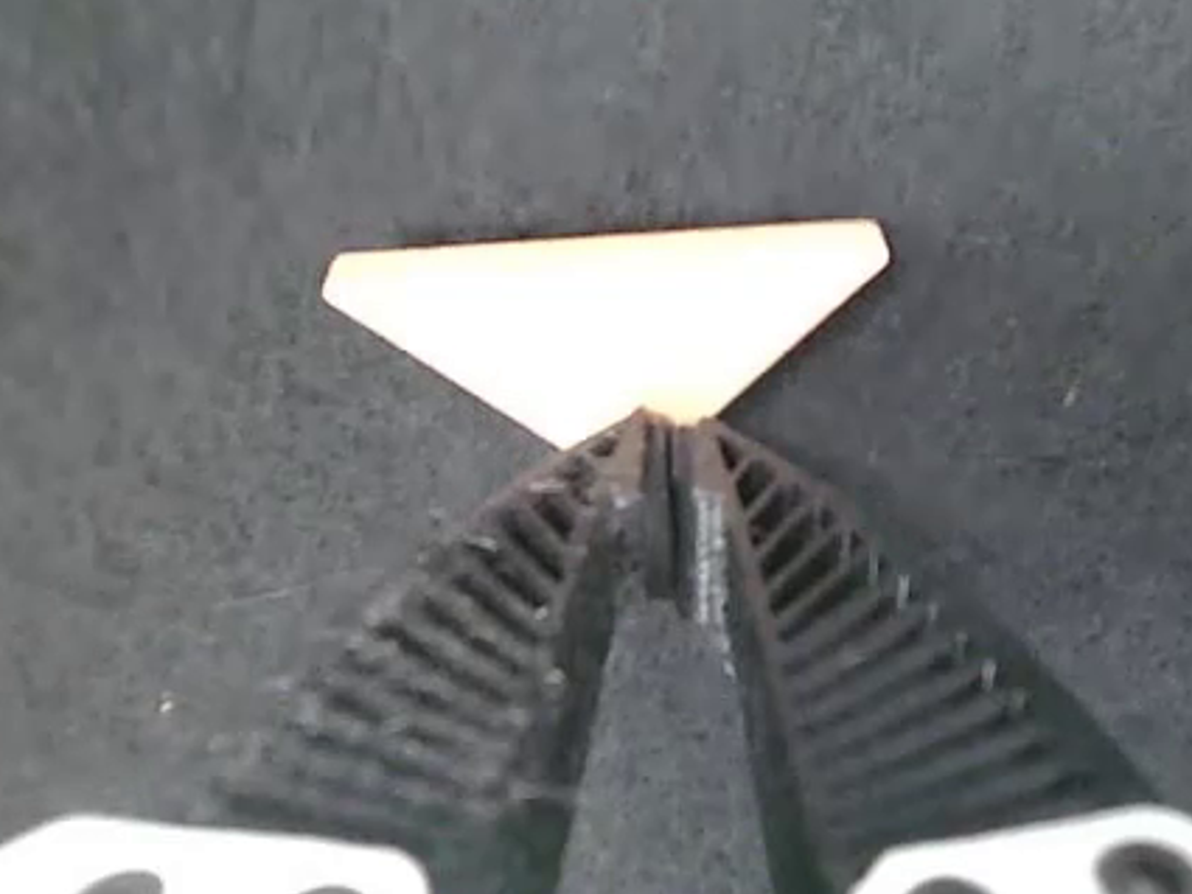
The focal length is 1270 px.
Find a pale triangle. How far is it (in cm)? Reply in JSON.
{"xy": [612, 304], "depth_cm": 11.3}
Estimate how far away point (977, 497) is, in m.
0.124
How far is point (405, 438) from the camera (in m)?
0.122
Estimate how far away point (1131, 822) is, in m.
0.079
